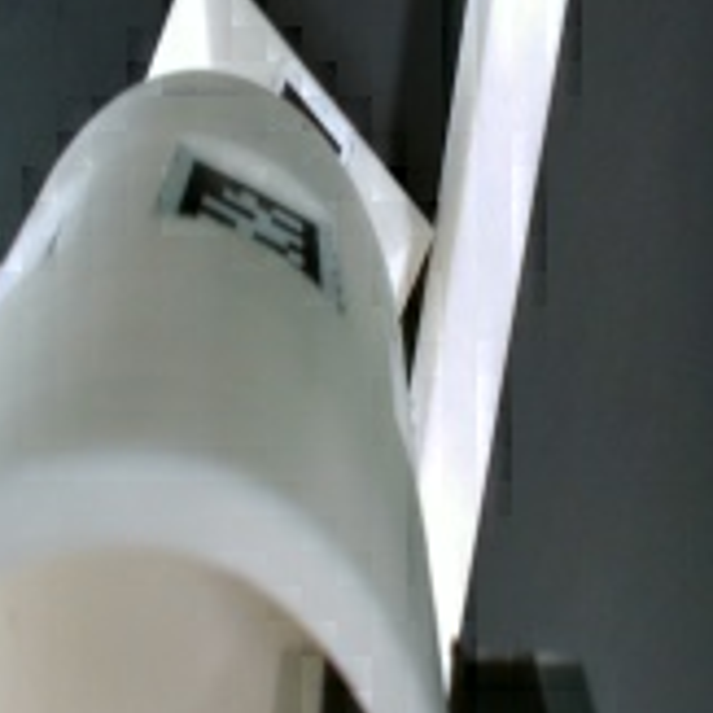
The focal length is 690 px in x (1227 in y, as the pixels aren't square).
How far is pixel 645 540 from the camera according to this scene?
245 millimetres

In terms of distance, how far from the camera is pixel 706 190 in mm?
227

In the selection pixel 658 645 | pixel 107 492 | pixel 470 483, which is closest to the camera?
pixel 107 492

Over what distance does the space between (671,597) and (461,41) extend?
0.137 metres

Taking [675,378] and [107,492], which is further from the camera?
[675,378]

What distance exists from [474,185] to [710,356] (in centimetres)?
10.4

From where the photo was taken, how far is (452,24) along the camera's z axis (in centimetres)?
21.4

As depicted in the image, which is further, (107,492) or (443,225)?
(443,225)

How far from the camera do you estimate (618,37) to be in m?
0.217

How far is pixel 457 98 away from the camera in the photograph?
0.210 metres

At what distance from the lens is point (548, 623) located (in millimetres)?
248

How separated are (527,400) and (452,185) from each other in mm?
57

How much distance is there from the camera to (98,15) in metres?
0.207

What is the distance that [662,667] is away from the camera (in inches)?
9.99

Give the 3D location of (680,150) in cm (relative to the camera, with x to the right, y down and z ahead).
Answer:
(10.7, -3.8, 22.4)

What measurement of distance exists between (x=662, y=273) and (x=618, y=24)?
50mm

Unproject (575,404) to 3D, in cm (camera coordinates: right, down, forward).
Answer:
(7.5, 0.9, 23.6)

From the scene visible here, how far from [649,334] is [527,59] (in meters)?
0.083

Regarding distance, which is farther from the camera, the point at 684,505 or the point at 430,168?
the point at 684,505

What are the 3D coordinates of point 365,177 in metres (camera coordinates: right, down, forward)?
(0.003, -0.030, 0.204)

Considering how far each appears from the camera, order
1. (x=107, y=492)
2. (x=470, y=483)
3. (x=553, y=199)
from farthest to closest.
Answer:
(x=553, y=199) → (x=470, y=483) → (x=107, y=492)

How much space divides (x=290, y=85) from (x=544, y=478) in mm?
116

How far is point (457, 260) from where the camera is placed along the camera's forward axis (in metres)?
0.194
